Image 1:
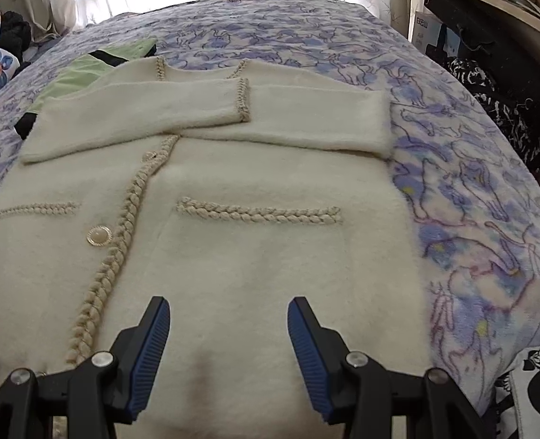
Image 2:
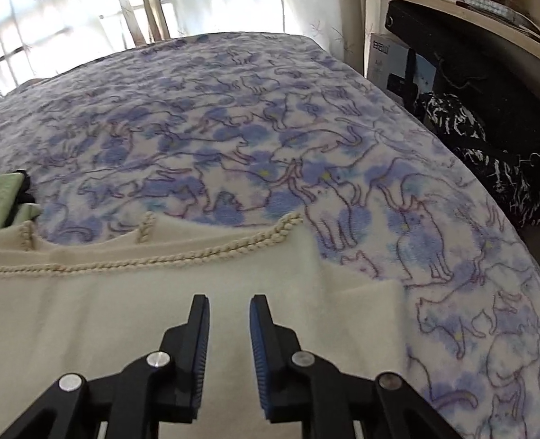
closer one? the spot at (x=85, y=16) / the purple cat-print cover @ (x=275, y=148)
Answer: purple cat-print cover @ (x=275, y=148)
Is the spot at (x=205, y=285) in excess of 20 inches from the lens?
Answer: No.
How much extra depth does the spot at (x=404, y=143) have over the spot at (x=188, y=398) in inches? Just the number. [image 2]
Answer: 13.7
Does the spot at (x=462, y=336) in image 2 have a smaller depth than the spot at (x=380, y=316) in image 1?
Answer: No.
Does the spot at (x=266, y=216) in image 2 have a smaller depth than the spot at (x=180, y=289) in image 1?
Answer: No.
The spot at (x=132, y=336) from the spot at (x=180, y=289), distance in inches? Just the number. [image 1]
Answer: 4.8
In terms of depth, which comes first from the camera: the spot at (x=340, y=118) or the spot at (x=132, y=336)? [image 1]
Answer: spot at (x=132, y=336)
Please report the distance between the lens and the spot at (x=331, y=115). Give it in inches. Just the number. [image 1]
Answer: 15.1
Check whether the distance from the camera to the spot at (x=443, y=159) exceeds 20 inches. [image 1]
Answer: No.
